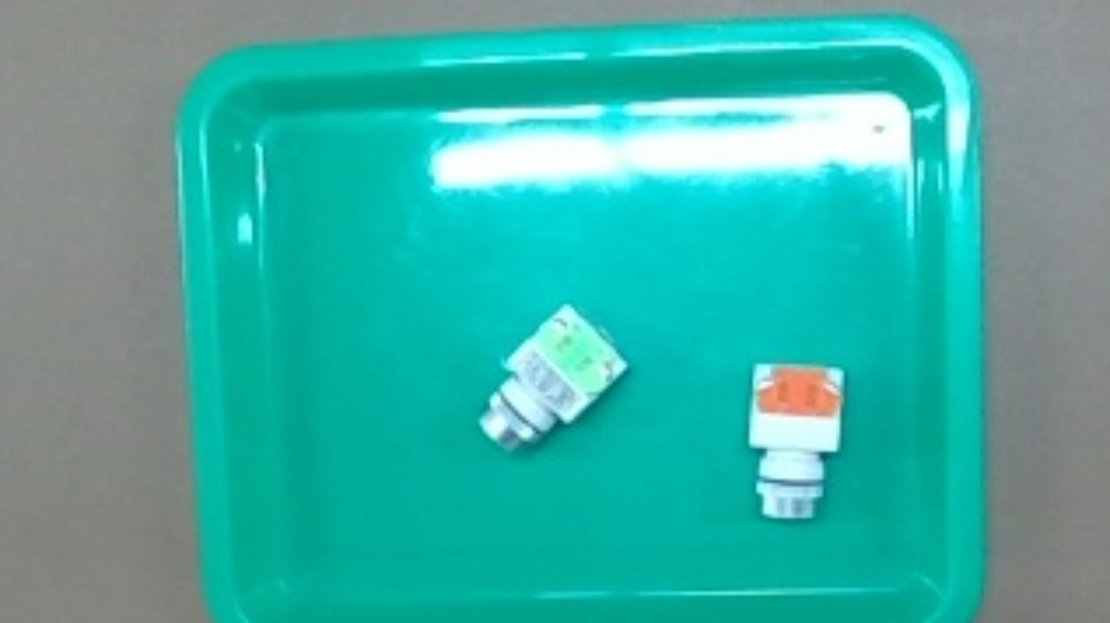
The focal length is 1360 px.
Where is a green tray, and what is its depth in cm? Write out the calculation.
Location: (740, 194)
Opposite edges: (194, 362), (978, 335)
Span in pixels = √((978 - 194)² + (362 - 335)²) = 784 px
Physical span ≈ 32.9 cm
Distance from the camera = focal length × physical span / span in pixels = 1360 × 32.9 / 784 = 57.1 cm
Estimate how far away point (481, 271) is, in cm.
59.1
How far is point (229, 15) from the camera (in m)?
0.59
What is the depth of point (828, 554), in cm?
59.2
